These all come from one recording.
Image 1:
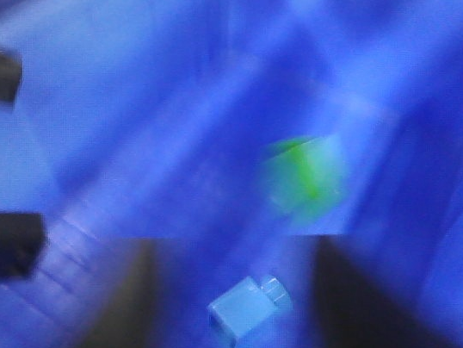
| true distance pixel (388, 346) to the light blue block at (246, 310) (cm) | 24 |
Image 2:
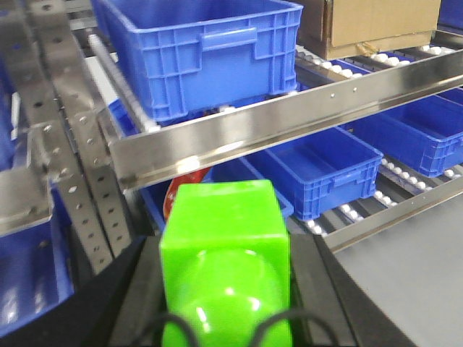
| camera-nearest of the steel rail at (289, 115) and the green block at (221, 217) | green block |
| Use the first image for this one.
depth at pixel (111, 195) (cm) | 39 |
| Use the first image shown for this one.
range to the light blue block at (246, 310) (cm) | 30 |
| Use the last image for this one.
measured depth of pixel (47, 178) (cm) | 67 |
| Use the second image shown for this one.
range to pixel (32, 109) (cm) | 61 |
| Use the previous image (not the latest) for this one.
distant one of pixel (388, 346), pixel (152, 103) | pixel (152, 103) |
